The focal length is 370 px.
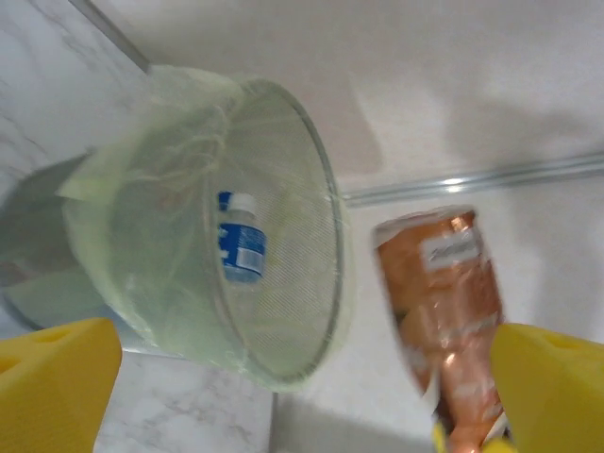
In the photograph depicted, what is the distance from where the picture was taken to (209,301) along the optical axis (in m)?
0.225

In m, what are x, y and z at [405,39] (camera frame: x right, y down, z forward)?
(0.147, -0.261, 0.516)

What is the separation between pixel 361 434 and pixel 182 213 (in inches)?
28.58

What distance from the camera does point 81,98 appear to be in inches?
18.18

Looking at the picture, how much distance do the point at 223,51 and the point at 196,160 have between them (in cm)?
41.2

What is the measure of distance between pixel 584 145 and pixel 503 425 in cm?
73.7

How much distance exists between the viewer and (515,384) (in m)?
0.084

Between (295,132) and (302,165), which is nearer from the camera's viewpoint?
(295,132)

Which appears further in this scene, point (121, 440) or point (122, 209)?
point (121, 440)

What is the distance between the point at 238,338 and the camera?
0.771ft

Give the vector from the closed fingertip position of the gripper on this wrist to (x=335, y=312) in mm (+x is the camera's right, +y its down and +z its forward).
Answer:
(38, 68, 316)

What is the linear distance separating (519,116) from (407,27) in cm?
29.2

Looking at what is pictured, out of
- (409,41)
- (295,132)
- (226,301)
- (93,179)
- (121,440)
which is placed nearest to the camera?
(226,301)

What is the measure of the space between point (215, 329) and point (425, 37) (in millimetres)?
488

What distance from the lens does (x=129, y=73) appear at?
0.538 meters

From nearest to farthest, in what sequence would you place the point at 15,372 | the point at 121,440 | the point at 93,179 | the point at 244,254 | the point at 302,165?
the point at 15,372 < the point at 93,179 < the point at 244,254 < the point at 302,165 < the point at 121,440

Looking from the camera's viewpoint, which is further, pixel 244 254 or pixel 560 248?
pixel 560 248

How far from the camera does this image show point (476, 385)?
0.176 meters

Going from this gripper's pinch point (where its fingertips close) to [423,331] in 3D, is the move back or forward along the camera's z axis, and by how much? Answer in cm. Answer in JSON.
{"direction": "forward", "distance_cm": 8.9}

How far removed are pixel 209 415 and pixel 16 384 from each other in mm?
635

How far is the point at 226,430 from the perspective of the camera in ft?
2.138

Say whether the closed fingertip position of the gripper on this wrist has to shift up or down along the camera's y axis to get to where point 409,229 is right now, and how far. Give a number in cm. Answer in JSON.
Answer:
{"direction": "up", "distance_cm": 2.7}

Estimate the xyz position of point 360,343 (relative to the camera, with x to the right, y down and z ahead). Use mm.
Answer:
(134, 267, 836)

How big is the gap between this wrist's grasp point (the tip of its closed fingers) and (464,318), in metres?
0.113

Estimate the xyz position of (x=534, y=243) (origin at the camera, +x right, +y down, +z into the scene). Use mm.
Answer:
(486, 37, 761)

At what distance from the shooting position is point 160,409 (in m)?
0.524

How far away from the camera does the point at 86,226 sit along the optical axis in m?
0.264
